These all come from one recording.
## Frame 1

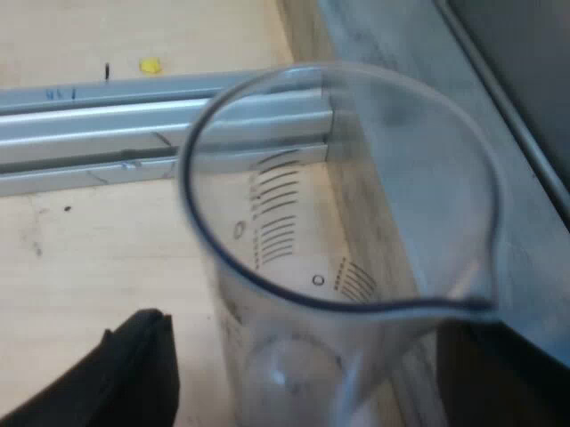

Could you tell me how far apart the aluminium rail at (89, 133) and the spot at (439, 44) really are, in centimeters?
13.7 cm
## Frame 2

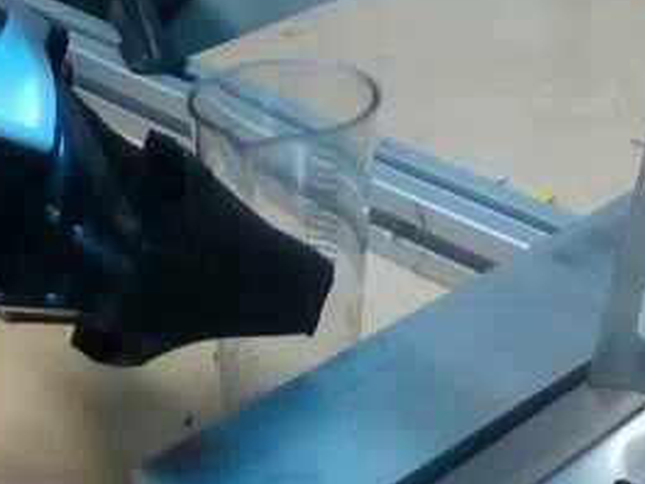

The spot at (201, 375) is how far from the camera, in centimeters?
49.4 cm
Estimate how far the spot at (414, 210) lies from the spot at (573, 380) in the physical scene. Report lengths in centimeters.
14.6 cm
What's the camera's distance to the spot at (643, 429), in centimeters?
37.6 cm
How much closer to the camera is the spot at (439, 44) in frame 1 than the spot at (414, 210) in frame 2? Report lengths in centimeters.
33.0 cm
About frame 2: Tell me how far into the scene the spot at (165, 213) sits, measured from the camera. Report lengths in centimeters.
34.4 cm
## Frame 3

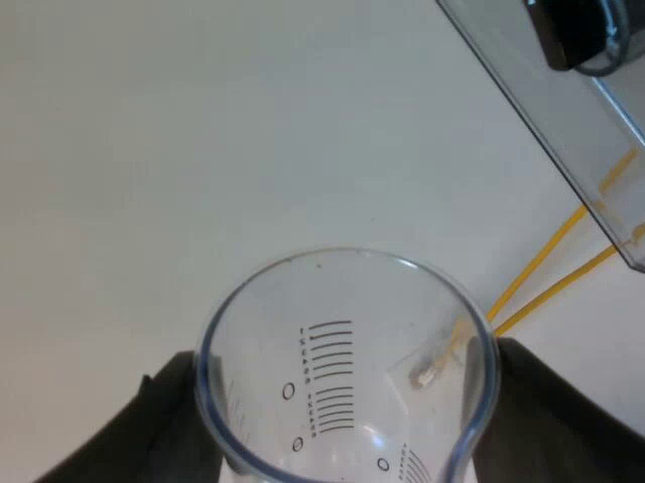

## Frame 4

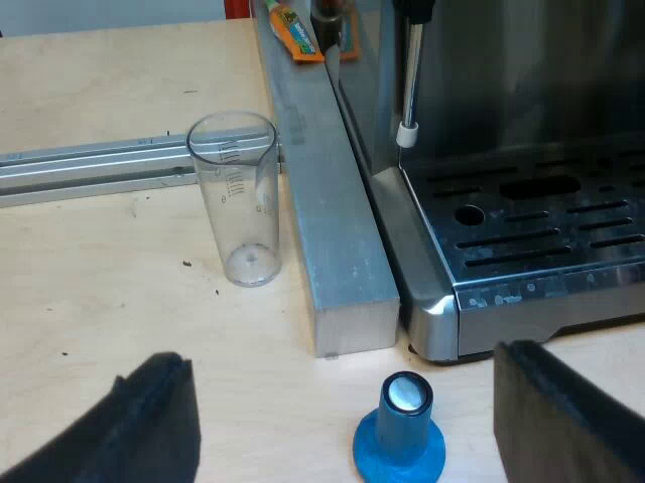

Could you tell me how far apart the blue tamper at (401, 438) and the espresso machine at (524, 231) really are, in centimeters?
15.7 cm
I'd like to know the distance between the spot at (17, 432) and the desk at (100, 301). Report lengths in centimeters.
9.8 cm
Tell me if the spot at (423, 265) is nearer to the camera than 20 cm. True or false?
False
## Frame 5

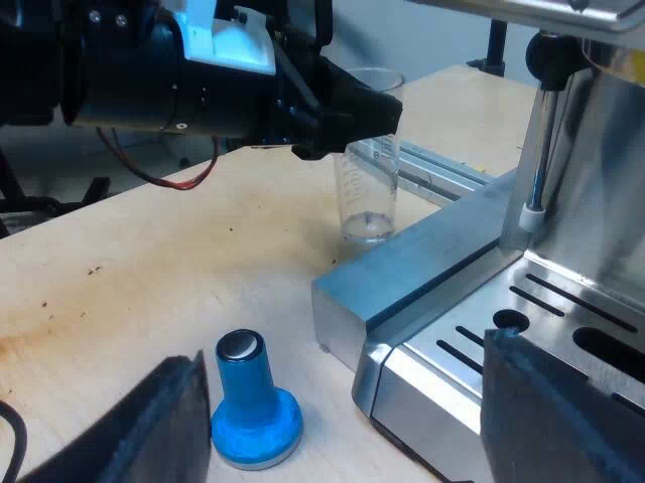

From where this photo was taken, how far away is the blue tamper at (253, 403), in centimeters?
31.9 cm
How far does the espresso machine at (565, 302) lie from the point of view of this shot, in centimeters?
34.0 cm
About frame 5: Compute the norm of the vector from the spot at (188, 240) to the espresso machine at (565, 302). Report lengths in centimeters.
30.3 cm
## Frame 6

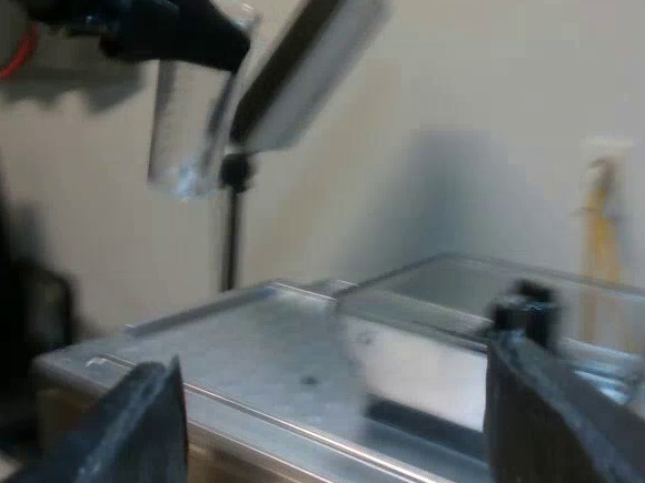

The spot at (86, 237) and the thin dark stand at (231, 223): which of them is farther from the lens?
The spot at (86, 237)
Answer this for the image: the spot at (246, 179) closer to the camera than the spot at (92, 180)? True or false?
True
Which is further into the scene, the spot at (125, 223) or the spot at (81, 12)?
The spot at (125, 223)
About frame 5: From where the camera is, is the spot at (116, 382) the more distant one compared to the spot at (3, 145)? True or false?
False
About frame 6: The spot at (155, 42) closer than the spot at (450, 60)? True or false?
True
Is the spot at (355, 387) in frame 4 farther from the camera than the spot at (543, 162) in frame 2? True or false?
False
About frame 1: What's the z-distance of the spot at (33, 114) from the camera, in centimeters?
20.3 cm
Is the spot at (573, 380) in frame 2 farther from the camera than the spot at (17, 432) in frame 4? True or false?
True
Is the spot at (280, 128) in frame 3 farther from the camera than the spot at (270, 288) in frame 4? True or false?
True
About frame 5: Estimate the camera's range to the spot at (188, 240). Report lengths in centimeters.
51.2 cm
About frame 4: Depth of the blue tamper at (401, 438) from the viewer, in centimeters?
29.9 cm
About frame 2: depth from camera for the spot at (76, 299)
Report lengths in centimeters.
33.4 cm
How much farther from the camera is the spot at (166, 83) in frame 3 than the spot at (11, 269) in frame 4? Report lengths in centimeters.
38.2 cm
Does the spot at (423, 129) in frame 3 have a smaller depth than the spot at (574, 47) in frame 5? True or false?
False
